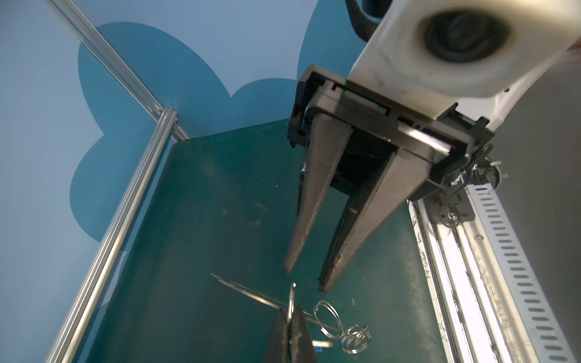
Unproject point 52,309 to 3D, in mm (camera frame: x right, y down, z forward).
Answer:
(-480, 208, 413)

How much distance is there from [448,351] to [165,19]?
837 mm

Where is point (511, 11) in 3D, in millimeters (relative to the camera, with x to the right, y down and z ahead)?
(58, -45, 52)

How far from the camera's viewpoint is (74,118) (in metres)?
0.473

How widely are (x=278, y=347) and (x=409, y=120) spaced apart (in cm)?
12.9

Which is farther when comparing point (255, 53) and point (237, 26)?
point (255, 53)

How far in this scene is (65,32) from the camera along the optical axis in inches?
18.42

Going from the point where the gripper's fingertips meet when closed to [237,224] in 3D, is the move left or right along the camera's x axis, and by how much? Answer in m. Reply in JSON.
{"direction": "left", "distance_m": 0.122}

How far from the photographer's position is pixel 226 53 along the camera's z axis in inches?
21.25

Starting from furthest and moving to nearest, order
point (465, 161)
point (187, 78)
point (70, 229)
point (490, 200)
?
1. point (187, 78)
2. point (70, 229)
3. point (490, 200)
4. point (465, 161)

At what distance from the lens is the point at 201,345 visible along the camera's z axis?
0.399 metres

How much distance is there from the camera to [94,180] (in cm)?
50.4

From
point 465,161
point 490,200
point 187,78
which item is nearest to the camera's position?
point 465,161

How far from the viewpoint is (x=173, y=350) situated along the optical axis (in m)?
0.407

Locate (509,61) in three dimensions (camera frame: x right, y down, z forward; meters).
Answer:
(0.068, -0.039, 0.062)

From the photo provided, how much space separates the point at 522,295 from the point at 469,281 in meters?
0.064

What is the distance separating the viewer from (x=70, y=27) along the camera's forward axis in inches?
18.49

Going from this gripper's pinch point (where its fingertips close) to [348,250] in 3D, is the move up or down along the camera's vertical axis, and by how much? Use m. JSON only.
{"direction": "up", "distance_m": 0.027}

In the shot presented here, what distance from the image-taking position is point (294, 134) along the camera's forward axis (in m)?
0.150

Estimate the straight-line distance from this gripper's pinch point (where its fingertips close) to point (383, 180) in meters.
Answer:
0.082

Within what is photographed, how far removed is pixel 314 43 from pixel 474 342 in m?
0.640

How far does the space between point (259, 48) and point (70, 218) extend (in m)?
0.581

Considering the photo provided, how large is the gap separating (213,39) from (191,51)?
7.2 cm

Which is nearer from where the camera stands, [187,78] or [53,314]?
[53,314]

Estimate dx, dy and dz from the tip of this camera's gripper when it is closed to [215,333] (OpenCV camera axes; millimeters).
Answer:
(-140, 196, 309)

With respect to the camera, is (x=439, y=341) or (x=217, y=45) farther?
(x=217, y=45)

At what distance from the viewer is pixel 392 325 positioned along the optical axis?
13.35 inches
